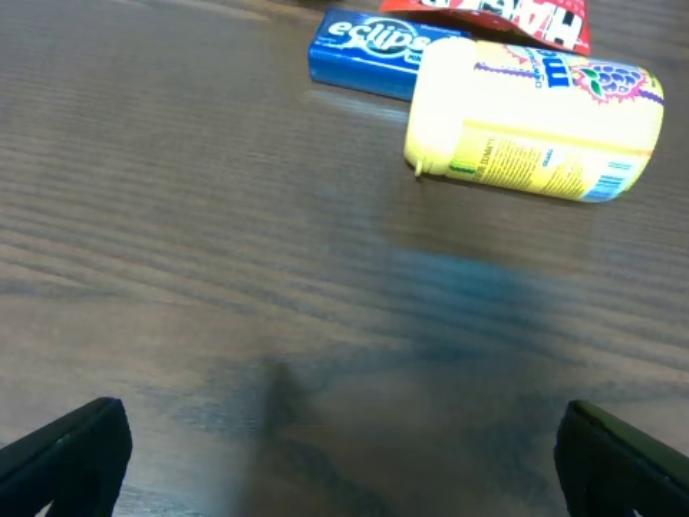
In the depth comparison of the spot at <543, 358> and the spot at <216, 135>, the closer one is the spot at <543, 358>.
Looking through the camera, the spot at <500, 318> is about 18.9 centimetres away.
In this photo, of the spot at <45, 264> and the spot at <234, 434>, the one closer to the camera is the spot at <234, 434>.
